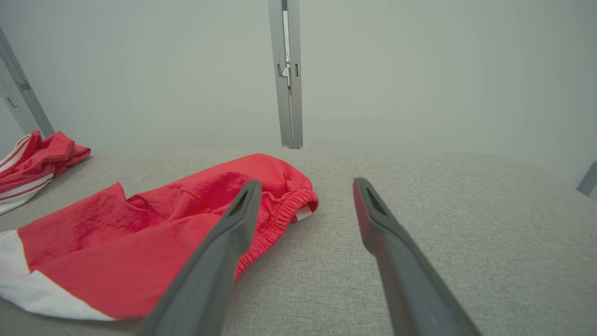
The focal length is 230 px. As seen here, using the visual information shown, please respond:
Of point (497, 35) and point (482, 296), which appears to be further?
point (497, 35)

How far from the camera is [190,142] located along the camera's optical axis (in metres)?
0.840

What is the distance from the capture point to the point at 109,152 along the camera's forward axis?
495 mm

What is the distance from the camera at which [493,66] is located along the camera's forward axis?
0.594 meters

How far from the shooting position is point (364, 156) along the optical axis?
422 mm

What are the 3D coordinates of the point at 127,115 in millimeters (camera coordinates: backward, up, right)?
(-821, 187, -617)

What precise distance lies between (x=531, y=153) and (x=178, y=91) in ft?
3.734

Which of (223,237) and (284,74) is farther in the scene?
(284,74)

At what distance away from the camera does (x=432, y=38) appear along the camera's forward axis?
1.928 feet

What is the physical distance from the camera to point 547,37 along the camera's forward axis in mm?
543

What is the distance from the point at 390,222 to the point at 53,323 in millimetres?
295

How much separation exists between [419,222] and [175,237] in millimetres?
262

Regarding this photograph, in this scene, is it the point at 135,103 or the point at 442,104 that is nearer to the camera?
the point at 442,104

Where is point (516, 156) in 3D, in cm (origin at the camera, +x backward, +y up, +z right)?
(-69.6, 3.1, 68.4)

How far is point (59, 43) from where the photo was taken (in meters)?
0.724

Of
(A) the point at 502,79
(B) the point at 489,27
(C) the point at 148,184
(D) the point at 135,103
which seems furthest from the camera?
(D) the point at 135,103

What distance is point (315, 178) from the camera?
35.4 cm

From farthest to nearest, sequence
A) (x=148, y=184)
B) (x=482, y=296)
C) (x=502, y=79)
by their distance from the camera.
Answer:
(x=502, y=79)
(x=148, y=184)
(x=482, y=296)

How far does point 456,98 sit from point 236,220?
76.7 cm

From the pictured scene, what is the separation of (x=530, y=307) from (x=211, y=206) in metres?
0.308

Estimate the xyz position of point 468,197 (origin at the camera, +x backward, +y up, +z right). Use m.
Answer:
(-0.308, -0.042, 0.231)

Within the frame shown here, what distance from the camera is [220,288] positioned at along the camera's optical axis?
0.213 ft

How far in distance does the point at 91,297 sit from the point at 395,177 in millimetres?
377
